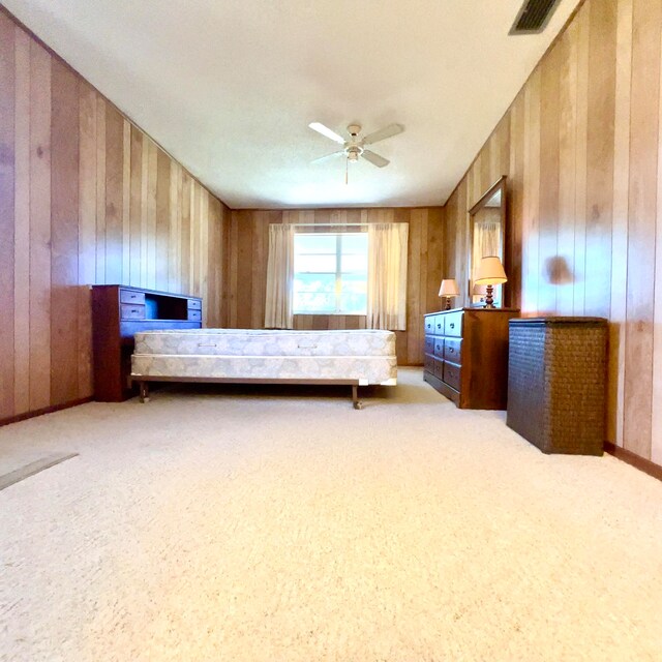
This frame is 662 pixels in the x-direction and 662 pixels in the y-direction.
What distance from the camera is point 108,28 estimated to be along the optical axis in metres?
2.14

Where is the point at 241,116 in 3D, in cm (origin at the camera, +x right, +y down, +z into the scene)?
(-86, -207, 307)

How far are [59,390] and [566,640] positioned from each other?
310 cm

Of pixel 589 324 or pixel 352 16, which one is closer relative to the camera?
pixel 589 324

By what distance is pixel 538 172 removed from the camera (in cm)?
237

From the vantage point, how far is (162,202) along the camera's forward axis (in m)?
3.74

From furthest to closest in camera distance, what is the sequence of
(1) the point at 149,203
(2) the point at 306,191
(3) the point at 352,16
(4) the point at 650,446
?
(2) the point at 306,191
(1) the point at 149,203
(3) the point at 352,16
(4) the point at 650,446

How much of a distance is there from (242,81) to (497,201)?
249 cm

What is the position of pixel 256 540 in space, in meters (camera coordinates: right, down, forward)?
(-0.22, 0.61, 0.94)

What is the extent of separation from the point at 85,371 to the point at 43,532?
2.07m

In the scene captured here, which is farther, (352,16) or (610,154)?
(352,16)

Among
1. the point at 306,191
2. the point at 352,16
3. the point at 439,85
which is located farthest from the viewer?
the point at 306,191

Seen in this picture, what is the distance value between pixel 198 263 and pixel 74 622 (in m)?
4.52

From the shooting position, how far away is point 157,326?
323cm

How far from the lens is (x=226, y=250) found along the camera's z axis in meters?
5.68

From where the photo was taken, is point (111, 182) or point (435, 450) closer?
point (435, 450)

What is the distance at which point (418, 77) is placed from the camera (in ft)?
8.37

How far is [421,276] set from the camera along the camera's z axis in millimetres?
5551

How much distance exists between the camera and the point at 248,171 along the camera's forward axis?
13.9 ft

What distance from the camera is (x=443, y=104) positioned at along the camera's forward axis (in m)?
2.88

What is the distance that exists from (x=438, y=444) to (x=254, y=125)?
3.35 metres

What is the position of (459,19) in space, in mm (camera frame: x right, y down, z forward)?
(823, -1993, 2037)

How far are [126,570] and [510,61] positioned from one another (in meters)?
3.58
